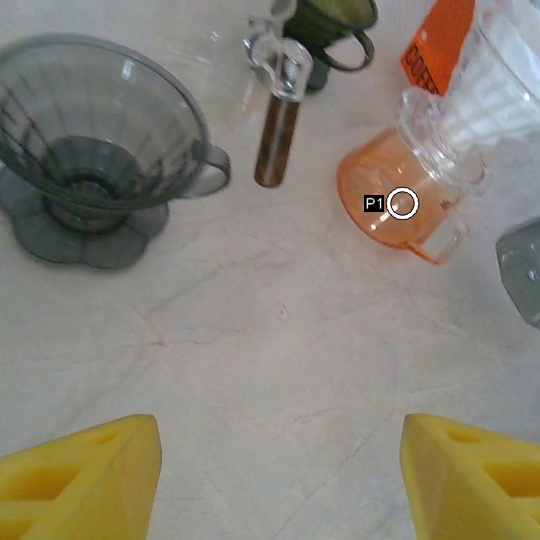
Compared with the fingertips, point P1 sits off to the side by 9.9 cm right.
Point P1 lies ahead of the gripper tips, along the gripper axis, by 26.8 cm.
